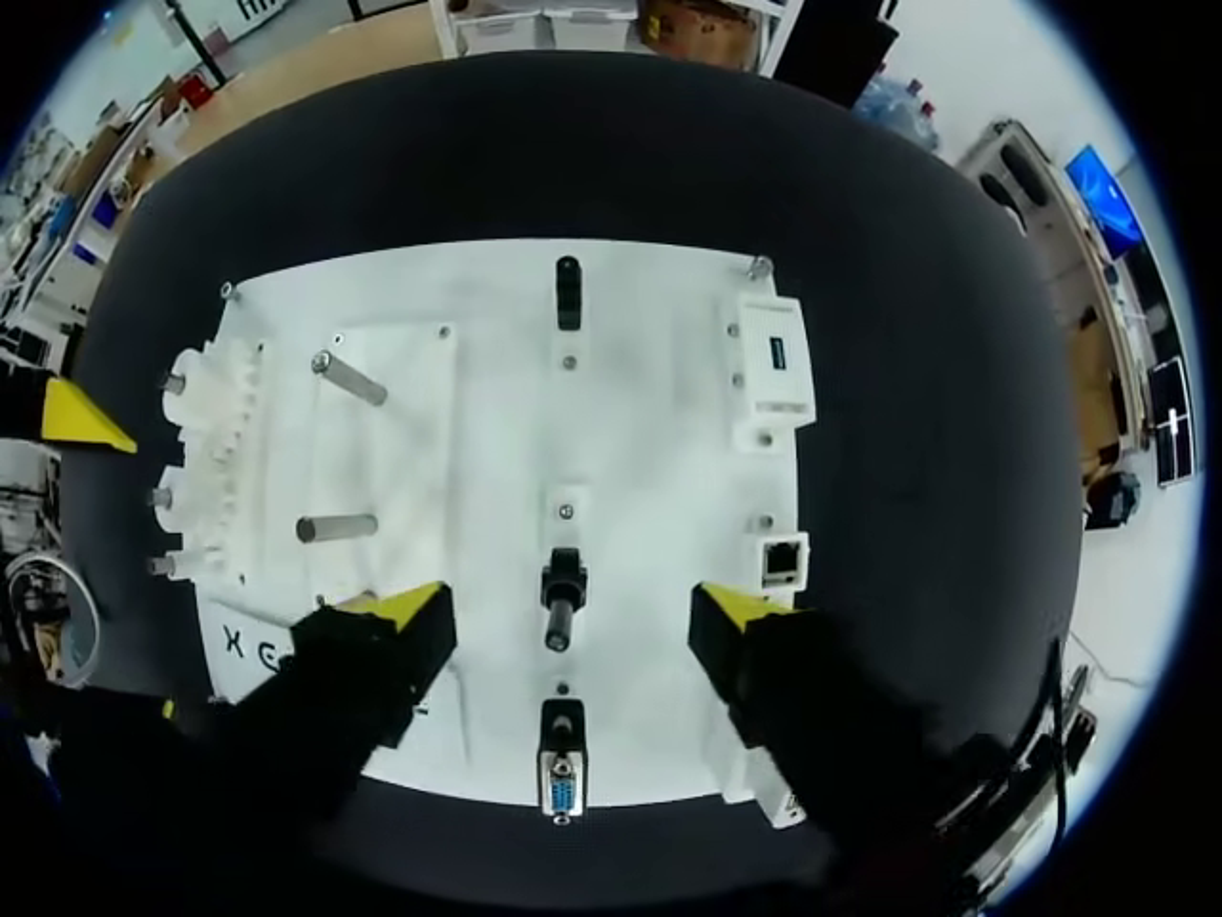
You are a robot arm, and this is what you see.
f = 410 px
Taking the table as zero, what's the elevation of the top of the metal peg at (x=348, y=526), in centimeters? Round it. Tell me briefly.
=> It reaches 5cm.
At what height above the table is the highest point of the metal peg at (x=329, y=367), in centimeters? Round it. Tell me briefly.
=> Its top is 5cm up.
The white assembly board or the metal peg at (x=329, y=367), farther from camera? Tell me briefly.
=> The white assembly board lies farther out.
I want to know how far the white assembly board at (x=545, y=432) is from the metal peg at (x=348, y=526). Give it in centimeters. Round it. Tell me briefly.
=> ~8cm
